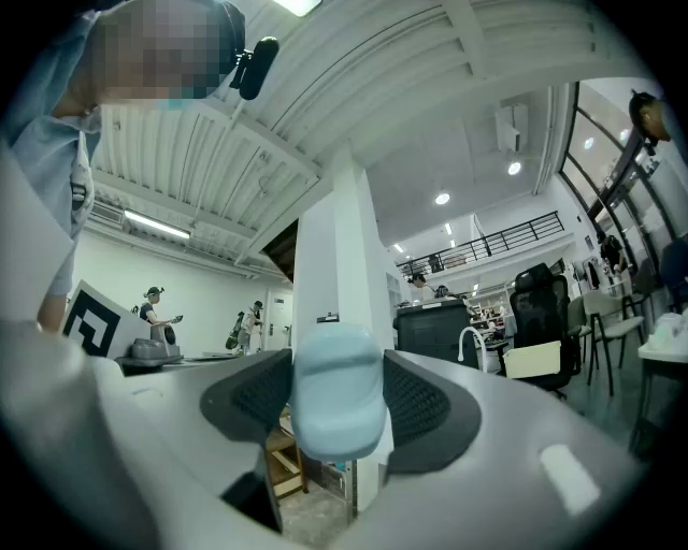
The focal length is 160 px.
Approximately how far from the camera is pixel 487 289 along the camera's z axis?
470.7cm

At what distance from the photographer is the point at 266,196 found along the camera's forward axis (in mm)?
1953

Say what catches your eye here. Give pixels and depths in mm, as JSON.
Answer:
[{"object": "soap", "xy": [338, 390], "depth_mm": 95}]

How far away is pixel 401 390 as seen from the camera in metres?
0.082

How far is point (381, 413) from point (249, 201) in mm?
2580

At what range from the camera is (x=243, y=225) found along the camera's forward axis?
8.078ft

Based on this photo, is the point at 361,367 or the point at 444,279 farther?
the point at 444,279

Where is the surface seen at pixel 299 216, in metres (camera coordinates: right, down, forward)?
(-0.576, -0.723, 2.026)

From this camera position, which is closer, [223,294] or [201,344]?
[201,344]

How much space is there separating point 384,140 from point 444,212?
18.259 ft

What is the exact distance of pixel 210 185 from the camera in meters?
1.615

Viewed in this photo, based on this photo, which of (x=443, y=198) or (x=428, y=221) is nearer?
(x=443, y=198)

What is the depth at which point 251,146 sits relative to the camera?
1289mm

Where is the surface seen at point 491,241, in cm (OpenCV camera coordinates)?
(498.0, -102.4, 428.6)

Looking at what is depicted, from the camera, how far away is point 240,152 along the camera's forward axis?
1316 mm

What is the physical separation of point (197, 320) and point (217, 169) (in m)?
3.133

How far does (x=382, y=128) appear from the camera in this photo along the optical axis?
108.4 centimetres

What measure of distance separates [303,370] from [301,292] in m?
1.569
